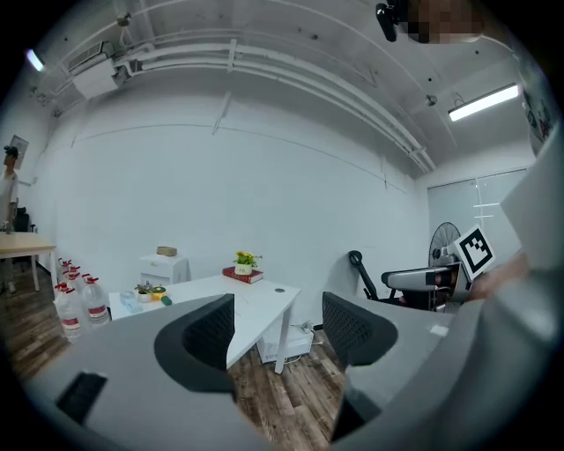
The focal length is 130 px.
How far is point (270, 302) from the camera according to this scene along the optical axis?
0.65 m

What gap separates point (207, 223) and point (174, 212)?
33.2cm

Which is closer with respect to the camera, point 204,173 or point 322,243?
point 204,173

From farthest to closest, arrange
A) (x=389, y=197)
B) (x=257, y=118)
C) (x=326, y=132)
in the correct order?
(x=389, y=197)
(x=326, y=132)
(x=257, y=118)

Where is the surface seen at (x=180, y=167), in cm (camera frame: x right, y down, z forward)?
(-97.8, -56.6, 103.9)

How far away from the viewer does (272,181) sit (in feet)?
4.24

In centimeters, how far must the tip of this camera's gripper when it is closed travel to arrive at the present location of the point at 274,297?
70.7

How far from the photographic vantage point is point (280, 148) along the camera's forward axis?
133.2 centimetres

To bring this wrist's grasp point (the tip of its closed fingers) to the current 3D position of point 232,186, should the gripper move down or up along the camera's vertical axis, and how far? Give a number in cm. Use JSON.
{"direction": "up", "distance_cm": 43.2}

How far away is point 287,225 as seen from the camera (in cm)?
131.9

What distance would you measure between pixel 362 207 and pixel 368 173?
592 mm

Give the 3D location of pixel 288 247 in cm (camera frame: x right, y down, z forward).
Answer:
(6.6, 20.5, 131.2)

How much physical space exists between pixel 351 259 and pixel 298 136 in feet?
5.22

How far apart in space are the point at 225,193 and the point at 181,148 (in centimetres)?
69.5

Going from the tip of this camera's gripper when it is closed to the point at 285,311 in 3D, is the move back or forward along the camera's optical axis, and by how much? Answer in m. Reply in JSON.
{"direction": "forward", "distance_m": 0.682}

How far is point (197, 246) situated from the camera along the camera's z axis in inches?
42.26

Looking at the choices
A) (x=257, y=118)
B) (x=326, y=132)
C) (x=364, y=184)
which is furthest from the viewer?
(x=364, y=184)

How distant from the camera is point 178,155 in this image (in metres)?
1.03

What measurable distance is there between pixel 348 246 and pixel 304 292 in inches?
30.31

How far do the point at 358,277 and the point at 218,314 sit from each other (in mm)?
1946

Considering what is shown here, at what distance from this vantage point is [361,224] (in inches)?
63.38

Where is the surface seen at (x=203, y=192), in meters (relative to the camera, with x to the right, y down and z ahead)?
(-0.724, -0.314, 1.103)

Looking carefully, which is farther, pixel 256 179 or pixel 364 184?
pixel 364 184

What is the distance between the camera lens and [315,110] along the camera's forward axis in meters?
1.51

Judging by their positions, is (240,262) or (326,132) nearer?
(240,262)

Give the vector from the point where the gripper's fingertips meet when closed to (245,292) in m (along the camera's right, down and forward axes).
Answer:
(-0.228, 0.342, 0.631)

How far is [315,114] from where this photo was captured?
1509mm
